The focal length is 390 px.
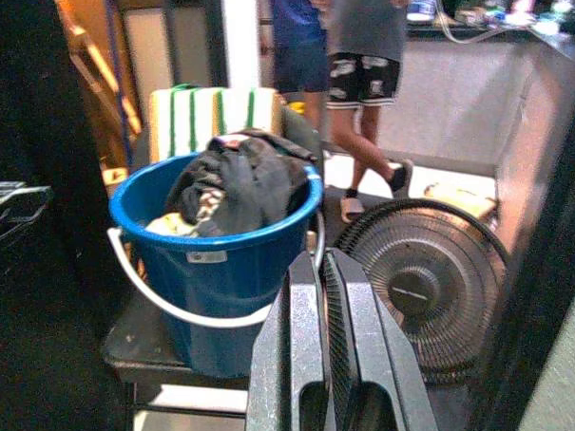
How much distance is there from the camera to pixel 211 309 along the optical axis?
514 millimetres

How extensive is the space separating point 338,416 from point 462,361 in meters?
0.638

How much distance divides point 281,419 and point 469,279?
629mm

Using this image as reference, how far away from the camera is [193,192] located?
0.603 m

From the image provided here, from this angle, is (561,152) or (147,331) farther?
(147,331)

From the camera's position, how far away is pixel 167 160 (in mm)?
671

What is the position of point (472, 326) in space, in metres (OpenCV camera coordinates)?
(0.292, 0.174, 0.614)

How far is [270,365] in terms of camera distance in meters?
0.072

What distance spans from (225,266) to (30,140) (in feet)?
1.328

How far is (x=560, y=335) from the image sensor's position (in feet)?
0.916

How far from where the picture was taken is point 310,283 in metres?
0.086

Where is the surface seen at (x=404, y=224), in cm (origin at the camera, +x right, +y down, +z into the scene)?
(20.0, 1.5, 66.4)

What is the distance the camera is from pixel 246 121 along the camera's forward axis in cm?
71.1

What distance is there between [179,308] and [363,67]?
45.96 inches

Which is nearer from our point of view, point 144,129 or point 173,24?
point 144,129

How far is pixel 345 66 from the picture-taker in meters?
1.384

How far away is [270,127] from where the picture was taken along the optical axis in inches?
27.86

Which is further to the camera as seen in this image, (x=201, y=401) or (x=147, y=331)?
(x=201, y=401)

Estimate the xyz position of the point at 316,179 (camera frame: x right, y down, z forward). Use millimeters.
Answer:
(41, -53, 567)

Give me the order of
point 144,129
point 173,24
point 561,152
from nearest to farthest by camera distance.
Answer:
point 561,152, point 144,129, point 173,24

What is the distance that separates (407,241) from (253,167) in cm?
29.4

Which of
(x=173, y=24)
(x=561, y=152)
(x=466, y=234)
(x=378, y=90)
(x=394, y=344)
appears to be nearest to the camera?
(x=394, y=344)

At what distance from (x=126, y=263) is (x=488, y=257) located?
0.533m
